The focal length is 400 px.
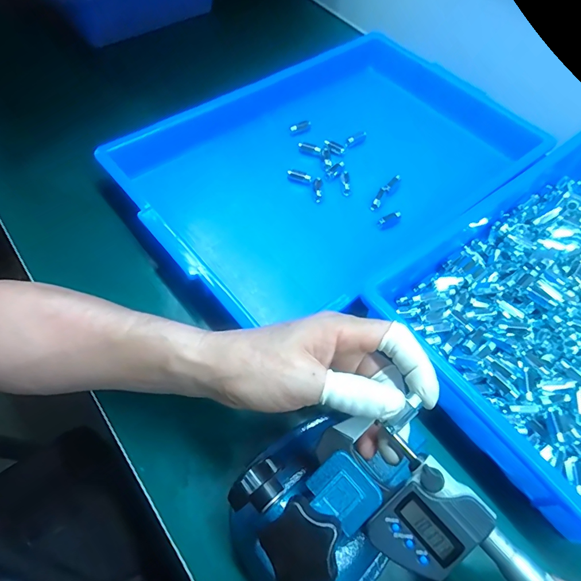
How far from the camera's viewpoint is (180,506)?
0.948ft

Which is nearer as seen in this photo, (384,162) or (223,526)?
(223,526)

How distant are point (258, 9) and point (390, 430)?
718 millimetres

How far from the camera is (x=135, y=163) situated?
1.432 ft

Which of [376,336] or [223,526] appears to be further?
[223,526]

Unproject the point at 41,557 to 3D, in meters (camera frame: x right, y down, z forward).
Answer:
(-0.230, 0.246, 0.371)

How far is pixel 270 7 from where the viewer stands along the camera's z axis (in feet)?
2.23

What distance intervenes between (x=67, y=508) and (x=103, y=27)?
594mm

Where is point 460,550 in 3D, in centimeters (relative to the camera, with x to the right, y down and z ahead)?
(8.6, 13.2, 20.3)

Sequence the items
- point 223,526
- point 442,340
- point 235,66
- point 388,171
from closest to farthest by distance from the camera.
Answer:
point 223,526 → point 442,340 → point 388,171 → point 235,66

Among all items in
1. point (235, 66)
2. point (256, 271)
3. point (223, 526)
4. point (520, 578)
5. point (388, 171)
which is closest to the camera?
point (520, 578)

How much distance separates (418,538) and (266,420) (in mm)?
144

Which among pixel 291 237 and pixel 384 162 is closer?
pixel 291 237

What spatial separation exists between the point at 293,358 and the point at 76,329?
154mm

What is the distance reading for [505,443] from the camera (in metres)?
0.30

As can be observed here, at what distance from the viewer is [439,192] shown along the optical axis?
0.44 meters

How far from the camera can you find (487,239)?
400 mm

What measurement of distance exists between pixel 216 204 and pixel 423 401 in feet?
0.98

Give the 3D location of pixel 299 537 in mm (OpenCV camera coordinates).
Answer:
(4, 111, 180)

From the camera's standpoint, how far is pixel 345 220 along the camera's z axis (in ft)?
1.39

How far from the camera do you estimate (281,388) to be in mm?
228

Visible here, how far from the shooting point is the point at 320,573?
0.573 feet

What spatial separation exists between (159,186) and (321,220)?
0.604 ft
